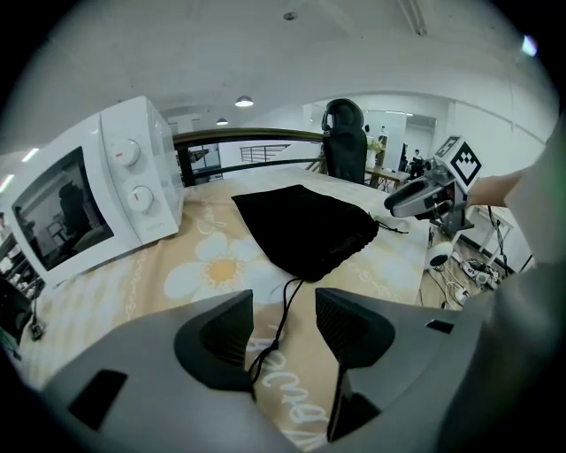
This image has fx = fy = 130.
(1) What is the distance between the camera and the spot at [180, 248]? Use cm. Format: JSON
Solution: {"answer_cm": 19.7}
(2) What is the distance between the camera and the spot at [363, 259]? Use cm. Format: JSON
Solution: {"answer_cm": 18.0}
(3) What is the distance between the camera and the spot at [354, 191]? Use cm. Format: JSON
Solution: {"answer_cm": 45.8}
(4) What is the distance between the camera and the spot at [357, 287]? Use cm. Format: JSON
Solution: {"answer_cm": 14.3}
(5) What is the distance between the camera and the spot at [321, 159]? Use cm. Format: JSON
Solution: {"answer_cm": 115.7}
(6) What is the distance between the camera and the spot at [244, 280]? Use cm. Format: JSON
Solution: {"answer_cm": 15.4}
